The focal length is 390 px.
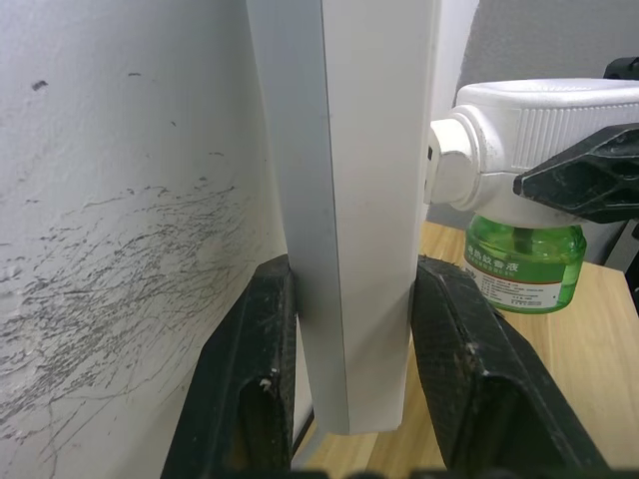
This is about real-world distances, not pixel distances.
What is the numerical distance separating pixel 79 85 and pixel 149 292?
0.057 m

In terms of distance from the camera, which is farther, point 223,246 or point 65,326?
point 223,246

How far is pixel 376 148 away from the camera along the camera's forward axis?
0.070 m

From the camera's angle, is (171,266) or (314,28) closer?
(314,28)

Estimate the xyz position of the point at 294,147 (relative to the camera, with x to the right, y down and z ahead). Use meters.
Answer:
(-0.005, -0.017, 0.071)

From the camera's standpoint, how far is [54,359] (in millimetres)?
90

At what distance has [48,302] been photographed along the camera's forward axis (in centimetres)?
8.5

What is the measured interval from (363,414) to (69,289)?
0.080 meters

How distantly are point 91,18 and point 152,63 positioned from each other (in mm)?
16

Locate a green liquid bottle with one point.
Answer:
(522, 262)

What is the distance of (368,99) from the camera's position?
67 mm

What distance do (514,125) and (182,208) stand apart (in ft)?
0.321

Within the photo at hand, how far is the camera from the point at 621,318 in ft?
1.455

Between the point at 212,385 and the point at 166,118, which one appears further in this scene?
the point at 166,118

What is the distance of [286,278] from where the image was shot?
8.1 cm

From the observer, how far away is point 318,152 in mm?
71

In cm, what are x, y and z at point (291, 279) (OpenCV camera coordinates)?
(-0.6, 0.9, 8.4)

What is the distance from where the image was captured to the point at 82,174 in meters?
0.085
